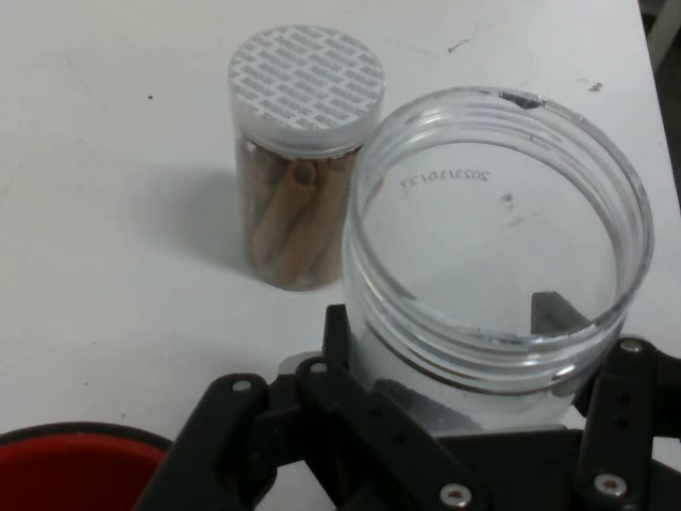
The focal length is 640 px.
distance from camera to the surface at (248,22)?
46.3 cm.
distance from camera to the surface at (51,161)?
It's roughly 37.7 cm from the lens.
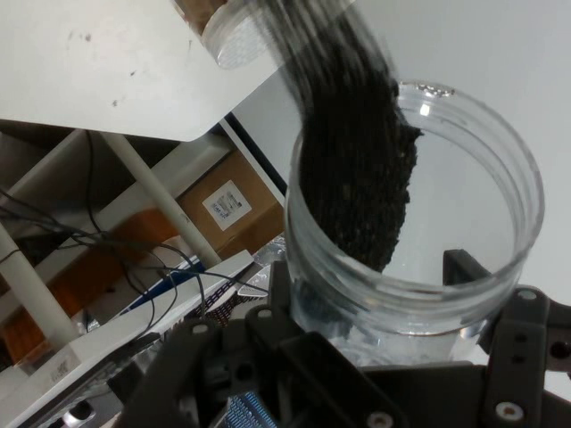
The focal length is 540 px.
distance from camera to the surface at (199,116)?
77.8 cm.
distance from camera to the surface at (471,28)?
It's roughly 76.9 cm from the lens.
